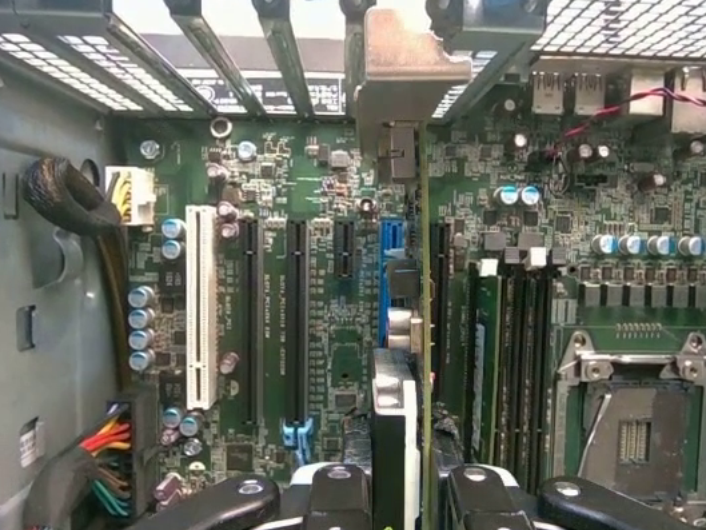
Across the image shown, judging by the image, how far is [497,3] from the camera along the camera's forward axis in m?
0.120

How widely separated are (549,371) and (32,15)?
0.741ft

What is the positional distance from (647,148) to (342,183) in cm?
13.9

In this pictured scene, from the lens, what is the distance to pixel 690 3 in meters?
0.149

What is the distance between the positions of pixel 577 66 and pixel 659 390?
0.151 metres

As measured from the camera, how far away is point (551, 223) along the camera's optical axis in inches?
9.20

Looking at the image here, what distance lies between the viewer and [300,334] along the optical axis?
232 mm

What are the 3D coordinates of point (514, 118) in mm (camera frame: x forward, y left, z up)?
(229, -71, 65)

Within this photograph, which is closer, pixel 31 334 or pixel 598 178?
pixel 31 334

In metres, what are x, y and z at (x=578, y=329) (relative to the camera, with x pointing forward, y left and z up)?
(0.236, -0.104, -0.029)

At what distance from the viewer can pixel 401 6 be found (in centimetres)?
12.3

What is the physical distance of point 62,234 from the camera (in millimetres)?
185

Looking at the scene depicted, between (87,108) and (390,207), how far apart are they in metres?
0.128

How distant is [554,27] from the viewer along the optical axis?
0.171 metres

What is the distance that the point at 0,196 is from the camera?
0.162m

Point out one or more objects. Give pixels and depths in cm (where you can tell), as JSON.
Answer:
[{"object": "square steel-framed processor socket", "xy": [631, 426], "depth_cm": 23.8}, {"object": "gpu", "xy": [398, 397]}, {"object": "green motherboard", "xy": [332, 211], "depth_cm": 23.3}]

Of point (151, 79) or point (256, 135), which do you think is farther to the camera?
point (256, 135)

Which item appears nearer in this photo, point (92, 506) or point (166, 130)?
point (92, 506)
